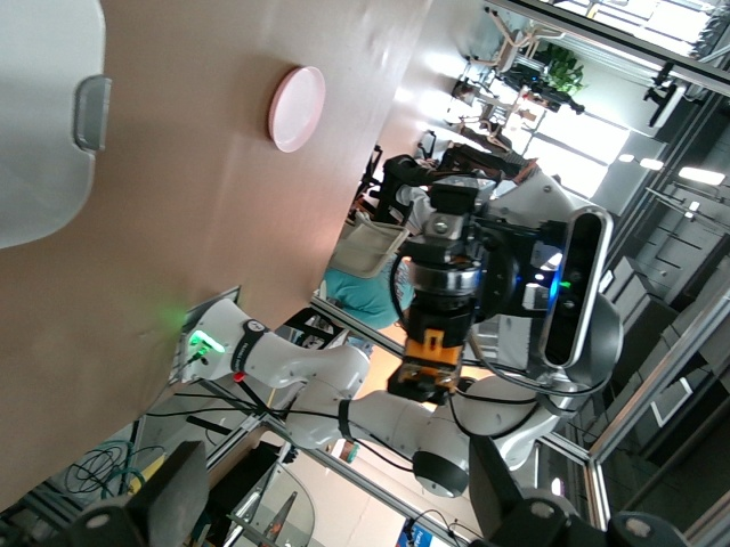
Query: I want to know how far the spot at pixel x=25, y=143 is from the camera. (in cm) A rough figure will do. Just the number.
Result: 35
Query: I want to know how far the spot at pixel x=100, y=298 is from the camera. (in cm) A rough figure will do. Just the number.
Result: 71
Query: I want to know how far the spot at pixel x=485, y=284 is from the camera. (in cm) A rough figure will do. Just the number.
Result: 37
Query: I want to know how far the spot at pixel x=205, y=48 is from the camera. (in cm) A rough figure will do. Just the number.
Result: 66
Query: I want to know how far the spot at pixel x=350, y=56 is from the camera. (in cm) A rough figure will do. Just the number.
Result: 108
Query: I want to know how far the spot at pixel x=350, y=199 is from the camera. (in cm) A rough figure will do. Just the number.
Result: 160
